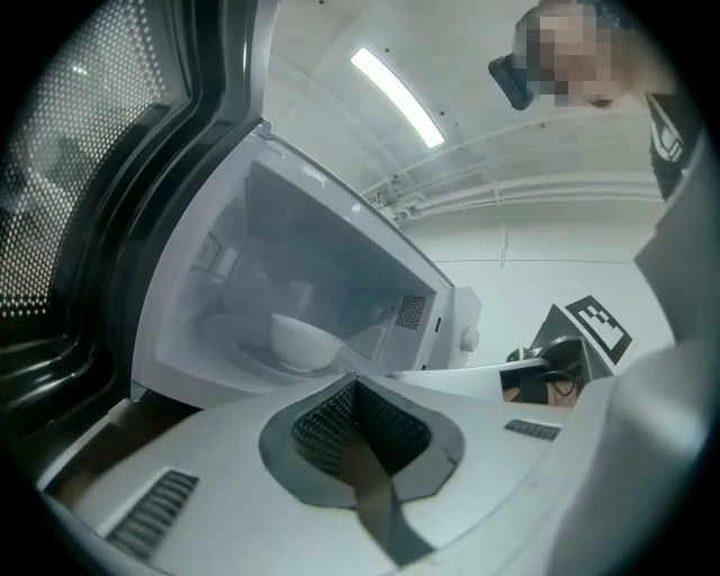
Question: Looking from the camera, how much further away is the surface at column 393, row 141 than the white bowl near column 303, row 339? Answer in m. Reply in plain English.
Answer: The surface at column 393, row 141 is farther by 1.86 m.

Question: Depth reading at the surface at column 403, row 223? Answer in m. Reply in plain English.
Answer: Close to 3.20 m.

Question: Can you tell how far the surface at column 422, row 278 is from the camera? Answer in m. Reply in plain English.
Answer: 0.23 m or so.

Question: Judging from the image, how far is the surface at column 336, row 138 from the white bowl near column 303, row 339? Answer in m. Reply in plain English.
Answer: 3.31 m

